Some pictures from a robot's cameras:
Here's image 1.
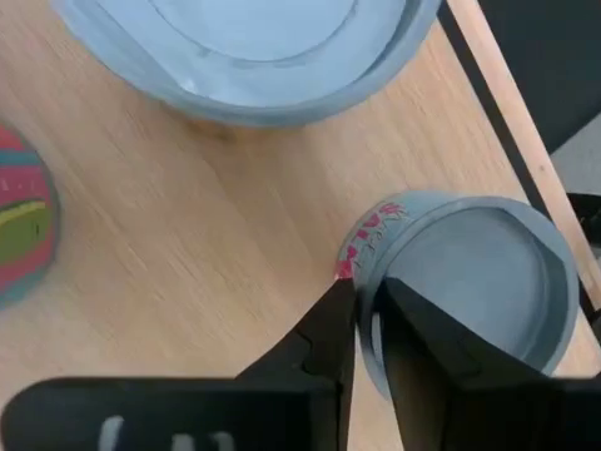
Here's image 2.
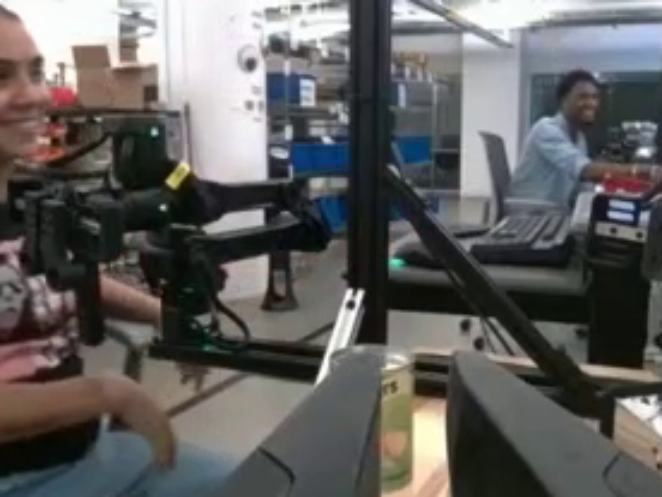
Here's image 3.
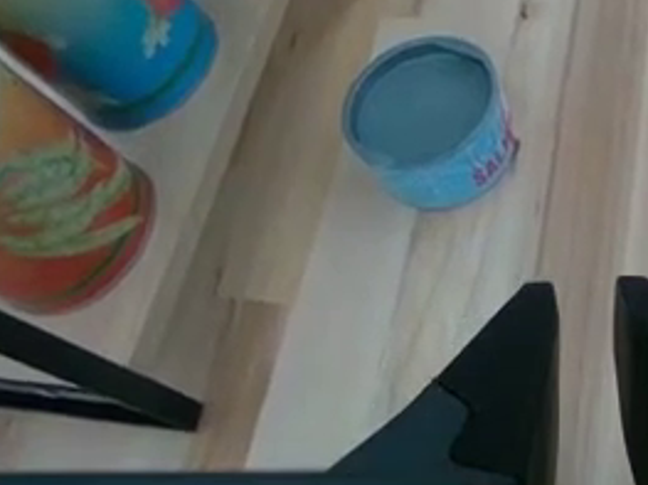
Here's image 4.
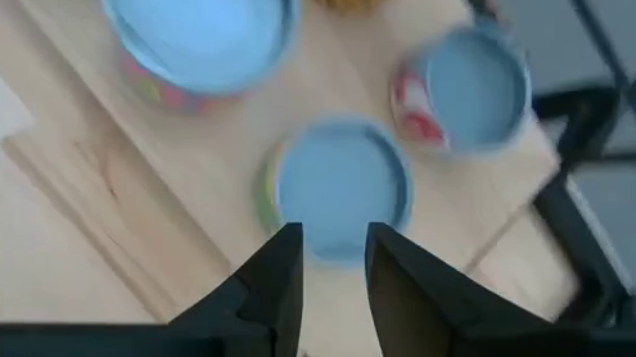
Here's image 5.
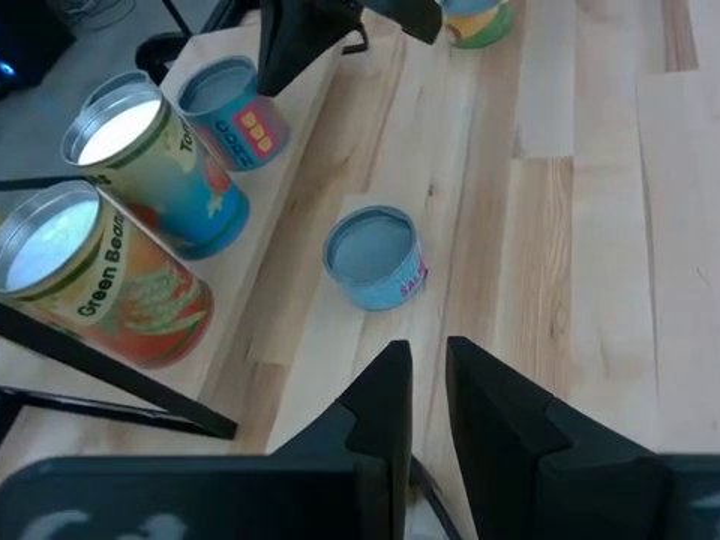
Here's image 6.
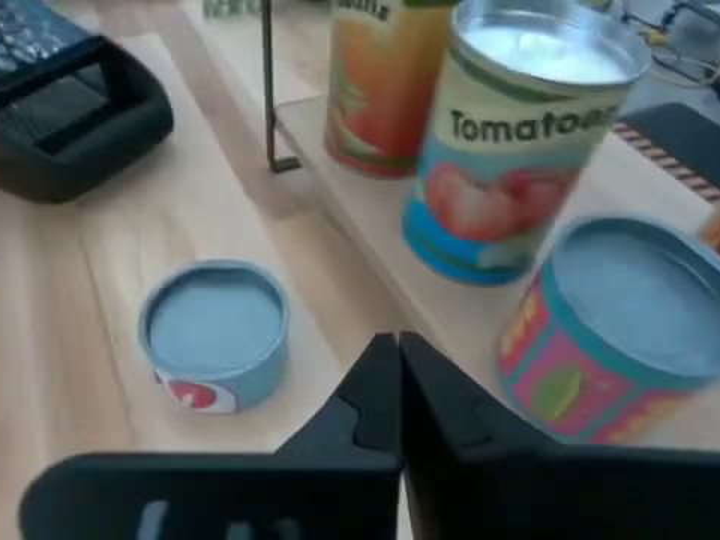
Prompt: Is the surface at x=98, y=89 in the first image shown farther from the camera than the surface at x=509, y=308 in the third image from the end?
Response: Yes

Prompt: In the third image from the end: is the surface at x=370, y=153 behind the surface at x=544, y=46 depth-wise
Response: No

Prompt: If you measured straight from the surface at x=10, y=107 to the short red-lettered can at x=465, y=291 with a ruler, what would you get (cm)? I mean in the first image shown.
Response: About 13.5 cm

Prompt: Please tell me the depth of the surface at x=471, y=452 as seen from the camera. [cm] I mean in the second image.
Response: About 8.8 cm

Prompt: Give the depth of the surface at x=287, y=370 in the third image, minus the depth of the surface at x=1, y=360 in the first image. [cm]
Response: 20.7 cm

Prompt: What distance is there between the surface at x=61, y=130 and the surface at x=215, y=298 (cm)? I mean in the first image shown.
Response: About 6.4 cm

